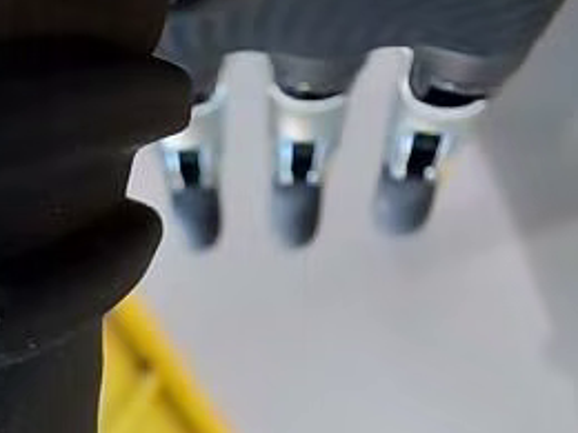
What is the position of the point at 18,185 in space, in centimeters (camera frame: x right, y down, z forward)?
(-2.2, -0.3, 5.3)

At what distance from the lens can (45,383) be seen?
6.7 centimetres

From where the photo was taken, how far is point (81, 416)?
76 millimetres

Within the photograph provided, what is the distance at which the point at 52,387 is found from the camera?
0.069 metres

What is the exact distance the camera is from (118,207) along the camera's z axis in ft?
0.231

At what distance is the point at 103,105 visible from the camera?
58 millimetres

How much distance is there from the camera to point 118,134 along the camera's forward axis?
0.062 m

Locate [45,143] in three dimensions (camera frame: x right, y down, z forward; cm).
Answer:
(-2.0, -0.6, 5.3)

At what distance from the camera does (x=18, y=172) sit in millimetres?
53

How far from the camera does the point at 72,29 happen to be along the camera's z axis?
0.057m

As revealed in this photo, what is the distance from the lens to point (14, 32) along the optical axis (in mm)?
53
